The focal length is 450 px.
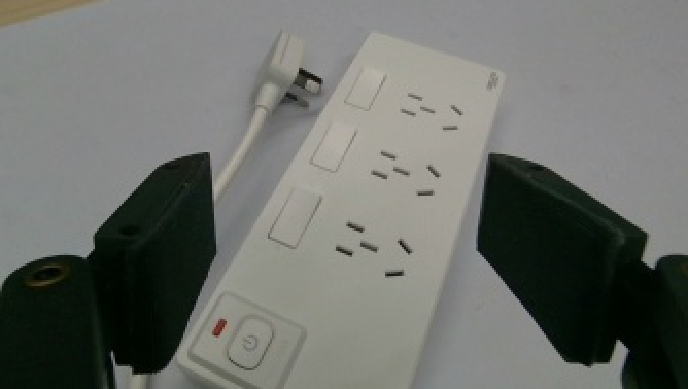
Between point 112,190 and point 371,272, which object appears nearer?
point 371,272

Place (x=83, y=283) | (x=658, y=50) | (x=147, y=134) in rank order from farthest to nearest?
(x=658, y=50) > (x=147, y=134) > (x=83, y=283)

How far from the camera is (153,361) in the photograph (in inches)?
2.89

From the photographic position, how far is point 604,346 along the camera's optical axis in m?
0.080

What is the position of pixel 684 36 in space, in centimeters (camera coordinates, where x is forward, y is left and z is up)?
(32.2, -23.9, 11.2)

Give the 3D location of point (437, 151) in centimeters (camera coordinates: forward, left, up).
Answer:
(22.7, -4.7, 2.2)

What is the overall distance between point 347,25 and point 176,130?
0.140m

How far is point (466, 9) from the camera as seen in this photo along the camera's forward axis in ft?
1.065

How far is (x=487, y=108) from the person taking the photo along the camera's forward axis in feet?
0.801

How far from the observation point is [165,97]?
0.868 feet

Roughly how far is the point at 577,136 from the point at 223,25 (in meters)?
0.238

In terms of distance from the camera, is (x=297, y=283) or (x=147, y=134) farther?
(x=147, y=134)

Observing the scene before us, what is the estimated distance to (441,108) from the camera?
242 mm

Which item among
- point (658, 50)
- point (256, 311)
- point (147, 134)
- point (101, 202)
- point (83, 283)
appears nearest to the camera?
point (83, 283)

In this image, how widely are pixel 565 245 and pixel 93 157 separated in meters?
0.239

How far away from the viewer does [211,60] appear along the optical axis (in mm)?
283

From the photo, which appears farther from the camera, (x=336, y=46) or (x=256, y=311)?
(x=336, y=46)

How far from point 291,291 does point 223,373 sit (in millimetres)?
40

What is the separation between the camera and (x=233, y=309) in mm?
178

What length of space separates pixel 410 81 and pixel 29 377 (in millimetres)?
231

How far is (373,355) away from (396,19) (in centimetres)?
23.4

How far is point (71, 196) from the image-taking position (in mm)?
226

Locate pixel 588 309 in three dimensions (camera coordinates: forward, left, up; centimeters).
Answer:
(8.1, -4.3, -2.0)
